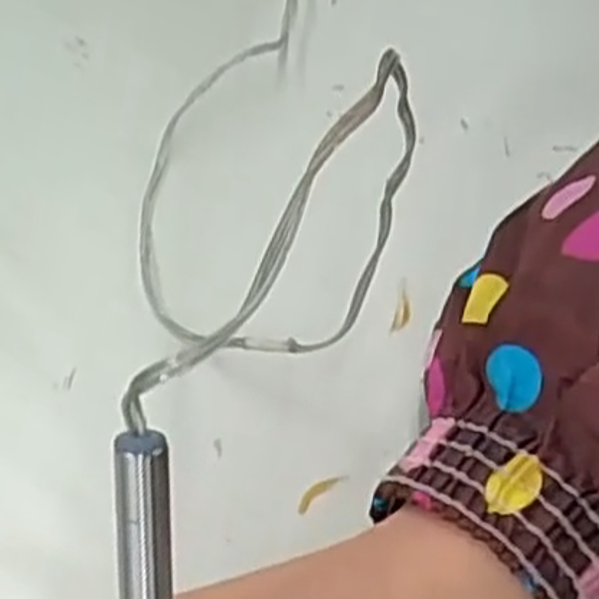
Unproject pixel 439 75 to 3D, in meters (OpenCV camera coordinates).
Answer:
(0.052, -0.083, 0.372)

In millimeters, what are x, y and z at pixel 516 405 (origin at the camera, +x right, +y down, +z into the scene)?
(50, 25, 233)

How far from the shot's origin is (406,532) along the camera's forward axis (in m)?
0.22

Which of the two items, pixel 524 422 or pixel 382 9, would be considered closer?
pixel 524 422

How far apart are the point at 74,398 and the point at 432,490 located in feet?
0.43

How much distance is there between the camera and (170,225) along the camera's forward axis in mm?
356

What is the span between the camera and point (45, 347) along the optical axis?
326mm

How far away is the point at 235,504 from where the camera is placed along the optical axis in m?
0.28

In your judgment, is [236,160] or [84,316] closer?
[84,316]

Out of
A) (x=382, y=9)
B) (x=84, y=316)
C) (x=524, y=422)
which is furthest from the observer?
(x=382, y=9)

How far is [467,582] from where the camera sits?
0.682 ft

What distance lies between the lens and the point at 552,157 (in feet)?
1.16

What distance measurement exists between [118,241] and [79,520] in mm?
106

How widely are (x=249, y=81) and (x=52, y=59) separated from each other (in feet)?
0.31

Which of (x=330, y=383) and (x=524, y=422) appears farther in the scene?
(x=330, y=383)

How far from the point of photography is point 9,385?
31.9cm

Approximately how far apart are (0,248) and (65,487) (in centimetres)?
10.1

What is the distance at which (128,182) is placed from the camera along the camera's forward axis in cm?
36.9

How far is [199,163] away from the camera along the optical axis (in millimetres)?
370

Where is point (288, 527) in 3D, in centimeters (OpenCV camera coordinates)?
(-0.3, 6.3, 28.0)

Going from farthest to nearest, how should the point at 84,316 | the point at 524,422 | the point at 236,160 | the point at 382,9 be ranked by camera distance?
the point at 382,9 > the point at 236,160 > the point at 84,316 > the point at 524,422

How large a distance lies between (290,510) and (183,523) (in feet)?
0.10

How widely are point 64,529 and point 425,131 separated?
0.18 metres
